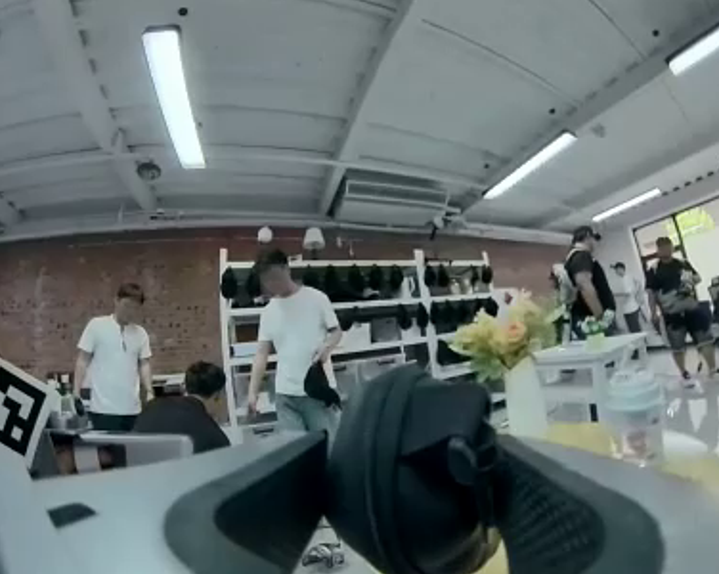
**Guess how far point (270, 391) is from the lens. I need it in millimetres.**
Depth: 2593 mm.

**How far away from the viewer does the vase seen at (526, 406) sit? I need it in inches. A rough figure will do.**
I'd say 17 in.

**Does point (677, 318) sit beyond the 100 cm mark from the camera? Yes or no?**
yes

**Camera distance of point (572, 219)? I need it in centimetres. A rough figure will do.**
Close to 420 cm.

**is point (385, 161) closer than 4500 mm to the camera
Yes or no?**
yes

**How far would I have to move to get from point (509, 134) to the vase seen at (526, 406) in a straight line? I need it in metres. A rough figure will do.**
Roughly 3.13 m in a straight line.

